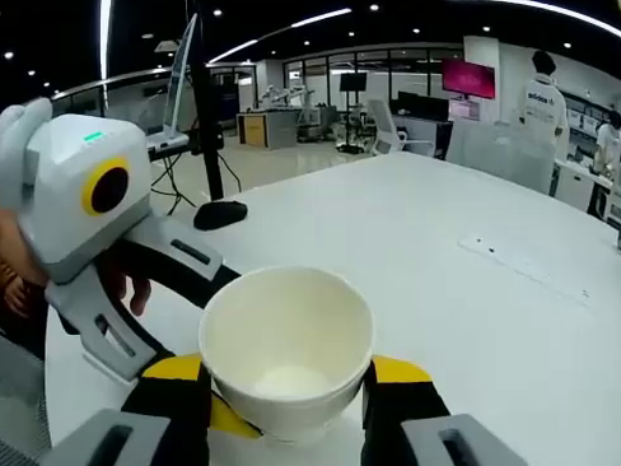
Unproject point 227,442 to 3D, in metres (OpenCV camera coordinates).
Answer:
(-0.057, 0.158, 0.147)

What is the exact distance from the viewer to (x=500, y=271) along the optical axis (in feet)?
1.08

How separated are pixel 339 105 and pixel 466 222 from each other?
18.479 feet

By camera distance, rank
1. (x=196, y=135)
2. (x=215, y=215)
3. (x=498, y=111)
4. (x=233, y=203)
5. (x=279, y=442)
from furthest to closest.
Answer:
(x=498, y=111) > (x=196, y=135) > (x=233, y=203) > (x=215, y=215) > (x=279, y=442)

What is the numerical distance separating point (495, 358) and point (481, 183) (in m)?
0.69

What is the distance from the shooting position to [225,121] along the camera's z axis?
570.6cm

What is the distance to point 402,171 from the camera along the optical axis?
799mm

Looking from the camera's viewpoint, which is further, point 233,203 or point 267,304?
point 233,203

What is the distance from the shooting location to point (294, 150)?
4724 millimetres

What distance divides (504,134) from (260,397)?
1.10m

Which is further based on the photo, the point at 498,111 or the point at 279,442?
the point at 498,111

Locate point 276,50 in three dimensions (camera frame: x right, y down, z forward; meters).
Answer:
(-0.696, -4.299, 5.195)

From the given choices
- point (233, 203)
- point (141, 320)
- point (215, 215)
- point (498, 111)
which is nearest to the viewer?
point (141, 320)

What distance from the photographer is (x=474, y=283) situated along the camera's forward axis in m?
0.31

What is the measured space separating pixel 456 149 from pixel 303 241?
2.777 feet

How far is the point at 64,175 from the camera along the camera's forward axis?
0.07 meters

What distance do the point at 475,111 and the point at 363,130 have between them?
2.80m

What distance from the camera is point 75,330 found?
0.291 feet

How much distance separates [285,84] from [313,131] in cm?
170.3

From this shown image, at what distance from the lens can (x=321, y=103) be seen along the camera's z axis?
514.5cm

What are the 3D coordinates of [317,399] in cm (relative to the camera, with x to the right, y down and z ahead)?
(0.3, 5.3, 7.4)

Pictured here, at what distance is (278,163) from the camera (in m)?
3.91

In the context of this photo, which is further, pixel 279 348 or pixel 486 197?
pixel 486 197
